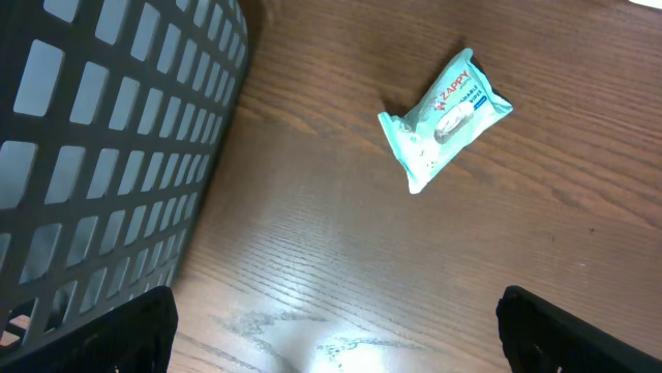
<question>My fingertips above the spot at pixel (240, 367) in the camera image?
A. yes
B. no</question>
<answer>A</answer>
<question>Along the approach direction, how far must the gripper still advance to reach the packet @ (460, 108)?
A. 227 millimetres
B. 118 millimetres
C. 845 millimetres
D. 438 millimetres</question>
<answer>A</answer>
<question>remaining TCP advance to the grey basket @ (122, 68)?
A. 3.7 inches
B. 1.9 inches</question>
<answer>A</answer>
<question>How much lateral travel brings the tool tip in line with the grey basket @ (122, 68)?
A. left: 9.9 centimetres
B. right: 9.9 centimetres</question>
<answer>A</answer>
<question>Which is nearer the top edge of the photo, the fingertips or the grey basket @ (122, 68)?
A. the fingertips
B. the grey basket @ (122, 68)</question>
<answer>B</answer>
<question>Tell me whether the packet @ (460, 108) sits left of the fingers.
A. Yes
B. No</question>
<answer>B</answer>
